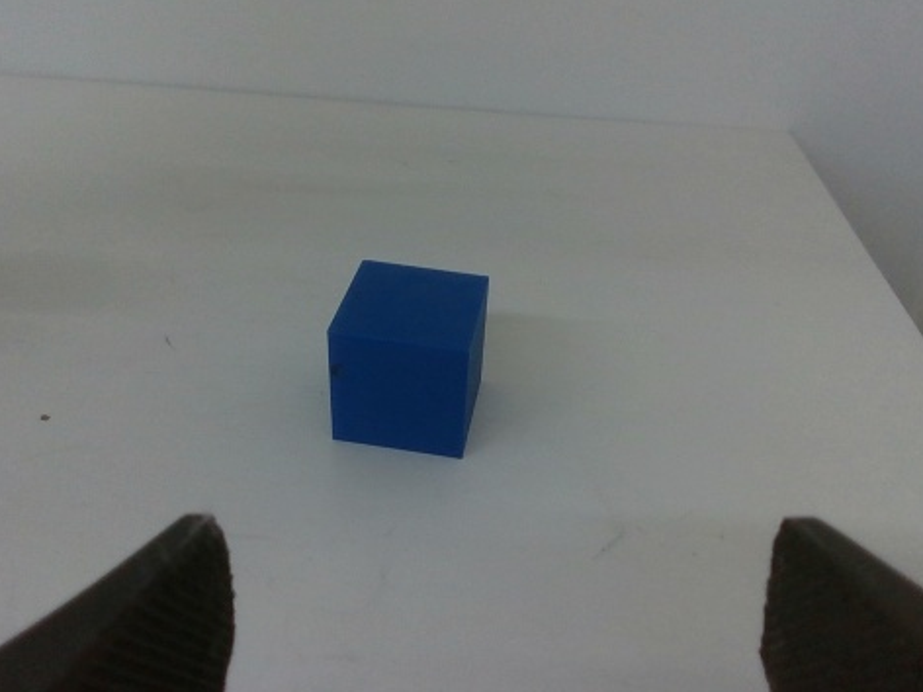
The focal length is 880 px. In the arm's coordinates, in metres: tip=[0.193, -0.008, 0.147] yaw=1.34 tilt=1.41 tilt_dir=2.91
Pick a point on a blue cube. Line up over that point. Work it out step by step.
Blue cube: pixel (403, 356)
Spot straight below the gripper: below the picture
Error right in the picture ≈ -0.022 m
Error up in the picture ≈ 0.172 m
Picture right, in the arm's axes = (cos(yaw), sin(yaw)) = (cos(1.34), sin(1.34)) = (0.229, 0.973)
Picture up, in the arm's axes = (-sin(yaw), cos(yaw)) = (-0.973, 0.229)
Move = error right * picture right + error up * picture up = -0.022 * (0.229, 0.973) + 0.172 * (-0.973, 0.229) = (-0.172, 0.018) m
Goal = tip + move = (0.193, -0.008) + (-0.172, 0.018) = (0.021, 0.010) m
Length of the move = sqrt((-0.172)^2 + 0.018^2) = 0.173 m
Lined up before moving (within 0.02 m)? 0.173 >= 0.02, so no
